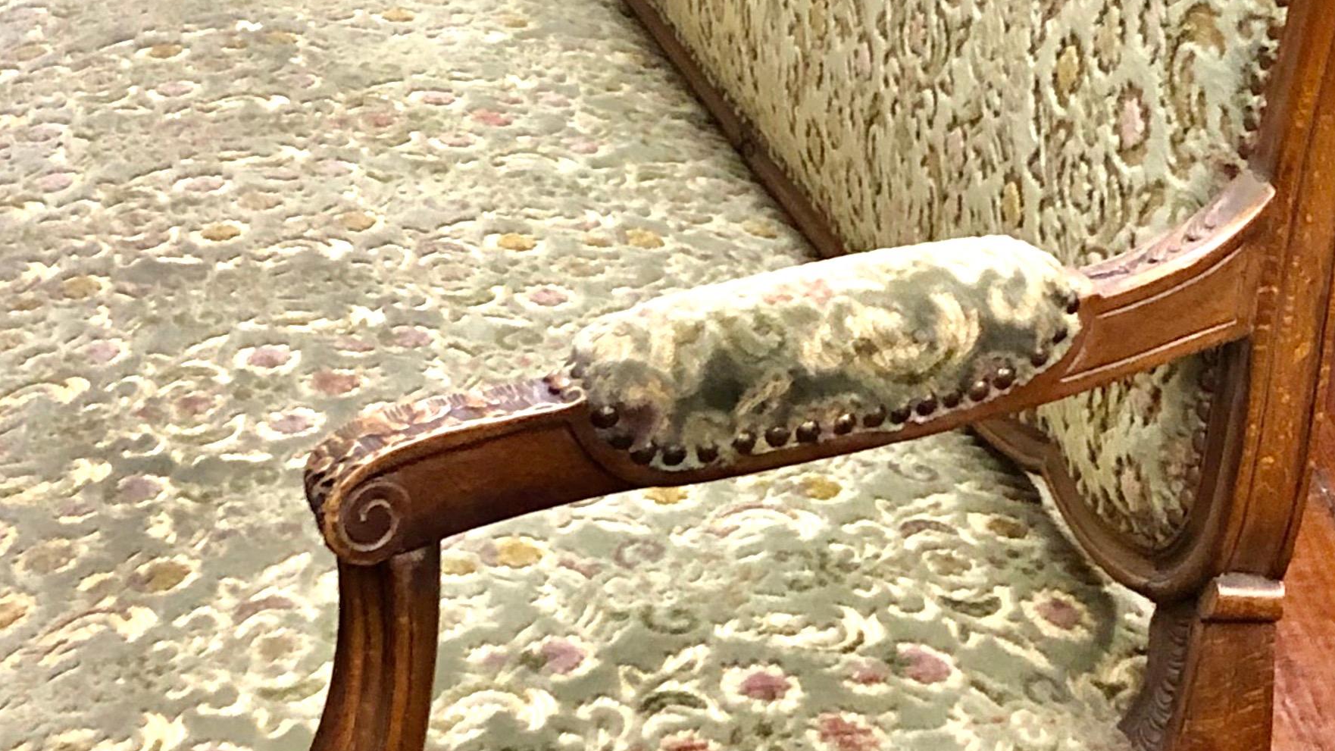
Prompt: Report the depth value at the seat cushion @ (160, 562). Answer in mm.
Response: The camera is separated from the seat cushion @ (160, 562) by 2093 millimeters.

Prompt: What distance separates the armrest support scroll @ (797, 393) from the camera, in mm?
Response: The camera is separated from the armrest support scroll @ (797, 393) by 1833 millimeters.

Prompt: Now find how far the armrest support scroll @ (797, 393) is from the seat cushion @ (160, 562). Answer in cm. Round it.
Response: A straight line from the seat cushion @ (160, 562) to the armrest support scroll @ (797, 393) would be 40 centimeters long.

